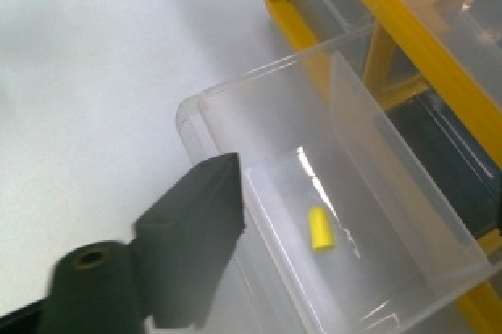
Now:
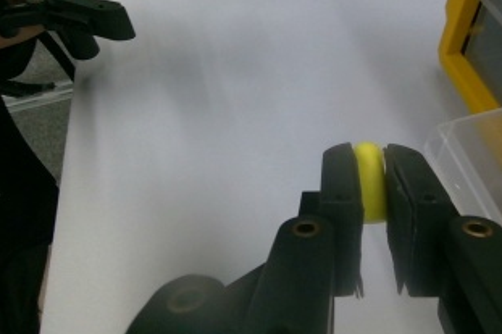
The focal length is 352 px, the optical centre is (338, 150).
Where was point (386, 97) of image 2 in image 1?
[211, 61]
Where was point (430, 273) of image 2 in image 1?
on the gripper
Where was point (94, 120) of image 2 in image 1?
out of view
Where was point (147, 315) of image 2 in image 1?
on the gripper
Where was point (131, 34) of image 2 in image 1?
moved
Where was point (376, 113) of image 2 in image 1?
[200, 82]
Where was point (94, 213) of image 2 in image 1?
out of view
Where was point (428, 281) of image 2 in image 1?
on the gripper
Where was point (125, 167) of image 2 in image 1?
out of view
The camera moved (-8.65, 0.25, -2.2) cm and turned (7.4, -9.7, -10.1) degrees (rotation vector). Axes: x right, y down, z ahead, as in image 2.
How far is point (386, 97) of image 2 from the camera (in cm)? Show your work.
Match in image 1: (211, 61)
Lens distortion: small
With the camera's turn undone = (211, 61) rotated by (-7.4, 9.7, 10.1) degrees = (289, 96)
Parallax in x = 289 - 386 = -97 px
Pixels from centre = 289 - 338 = -49 px
Depth = (focal length * move right - pixels from centre * move ahead) / parallax = (352 * (-8.65) - (-49) * (-2.2)) / (-97) = (-3044.8 - 107.8) / (-97) = -3152.6 / (-97) = 32.5 cm
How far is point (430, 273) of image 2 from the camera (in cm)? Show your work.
Match in image 1: it moves with the camera, so can't triangulate
Estimated depth: about 7.4 cm
